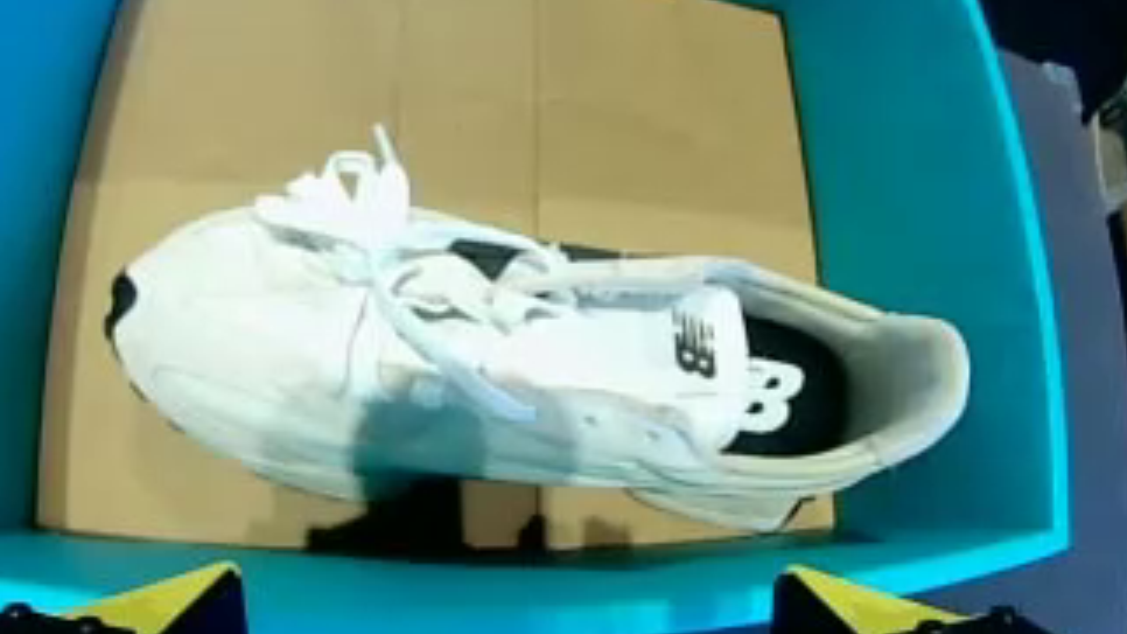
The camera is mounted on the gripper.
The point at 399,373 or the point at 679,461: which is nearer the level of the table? The point at 399,373
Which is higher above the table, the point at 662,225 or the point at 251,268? The point at 251,268
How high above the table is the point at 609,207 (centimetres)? 0.0 centimetres
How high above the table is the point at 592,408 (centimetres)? 11.2 centimetres
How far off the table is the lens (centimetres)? 29.7 centimetres
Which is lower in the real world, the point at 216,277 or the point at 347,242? The point at 216,277
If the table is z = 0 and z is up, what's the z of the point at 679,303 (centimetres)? 10.0 centimetres
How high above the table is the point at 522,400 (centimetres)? 10.7 centimetres
